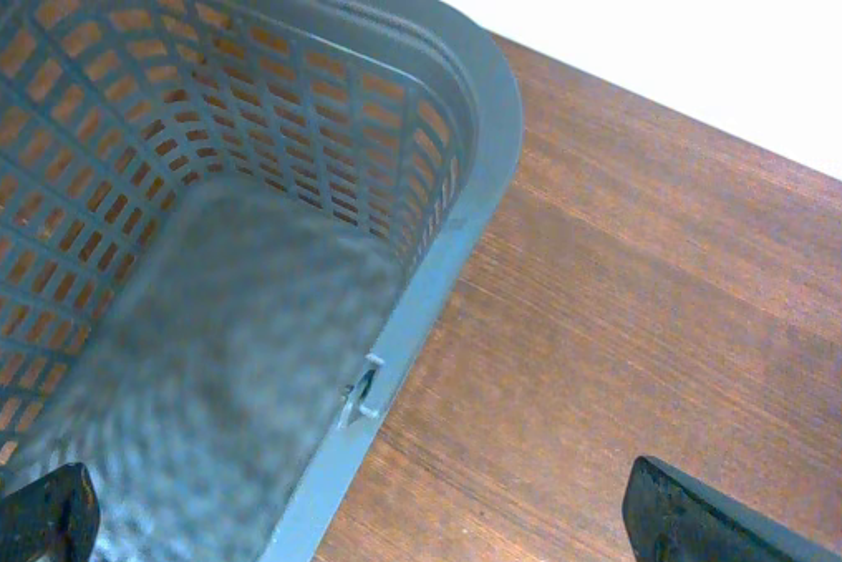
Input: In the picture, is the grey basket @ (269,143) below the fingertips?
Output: no
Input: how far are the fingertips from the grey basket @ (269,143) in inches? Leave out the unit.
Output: 14.4
